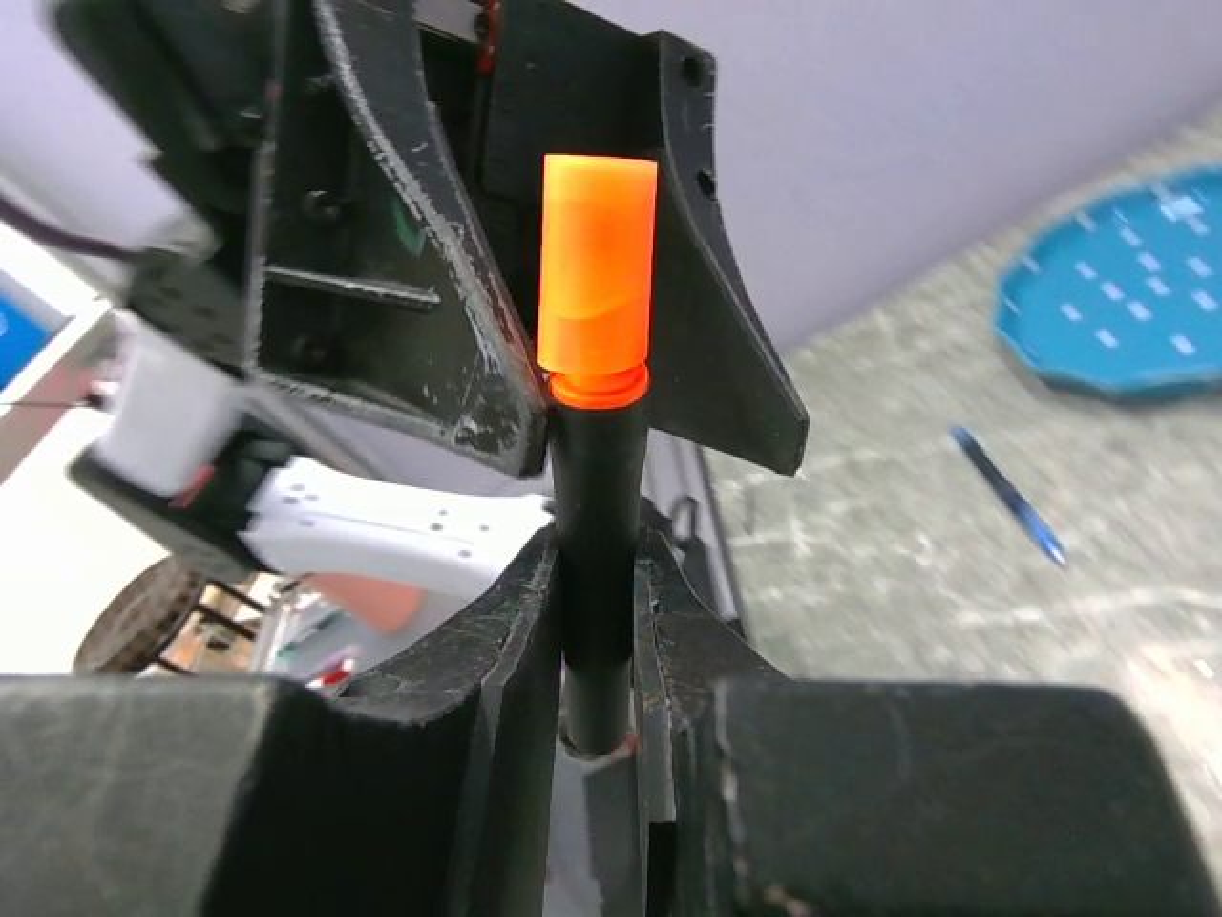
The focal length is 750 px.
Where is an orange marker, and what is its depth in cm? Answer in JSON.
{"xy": [600, 201], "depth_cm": 10.1}
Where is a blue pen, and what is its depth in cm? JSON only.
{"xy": [1003, 488], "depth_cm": 45.2}
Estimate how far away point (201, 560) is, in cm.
46.8
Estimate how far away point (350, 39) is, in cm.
13.5
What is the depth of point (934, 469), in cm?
49.3
